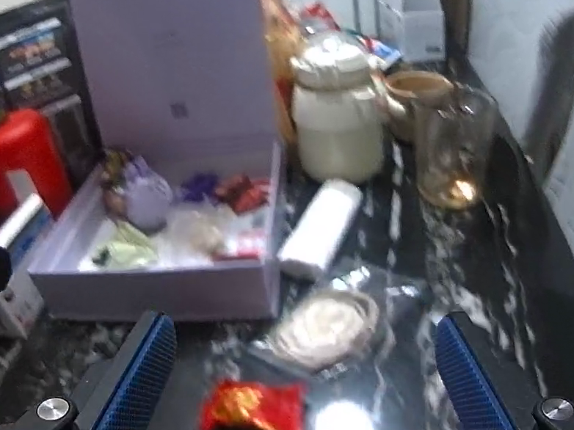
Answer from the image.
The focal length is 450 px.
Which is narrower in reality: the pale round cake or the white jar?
the pale round cake

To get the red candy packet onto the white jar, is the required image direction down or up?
up

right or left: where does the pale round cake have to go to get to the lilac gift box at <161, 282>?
left

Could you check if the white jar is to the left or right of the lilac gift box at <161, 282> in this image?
right

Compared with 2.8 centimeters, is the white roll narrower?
no

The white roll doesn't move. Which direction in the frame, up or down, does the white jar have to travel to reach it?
down

